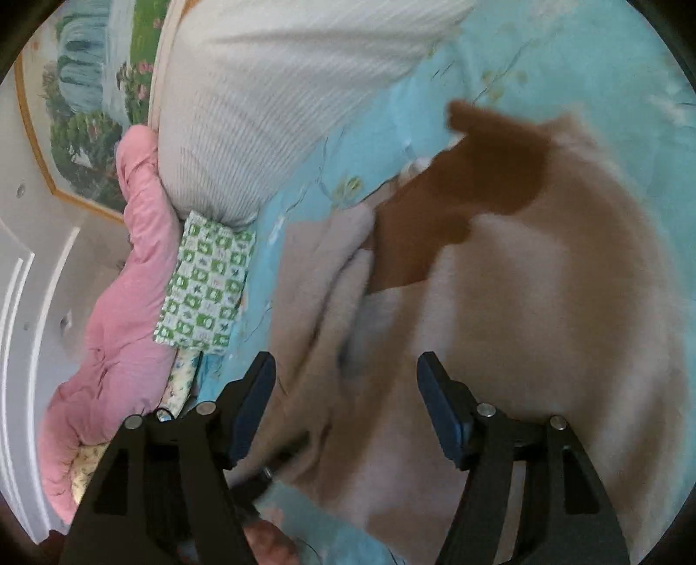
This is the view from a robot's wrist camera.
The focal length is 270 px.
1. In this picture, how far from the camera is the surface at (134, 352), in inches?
21.9 in
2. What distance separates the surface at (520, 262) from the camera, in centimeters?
10.4 cm
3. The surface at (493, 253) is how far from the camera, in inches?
4.7 in
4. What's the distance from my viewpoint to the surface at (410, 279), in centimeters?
17.2 cm
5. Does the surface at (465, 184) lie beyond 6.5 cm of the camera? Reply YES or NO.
YES
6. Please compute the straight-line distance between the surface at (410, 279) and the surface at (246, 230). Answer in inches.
25.6 in
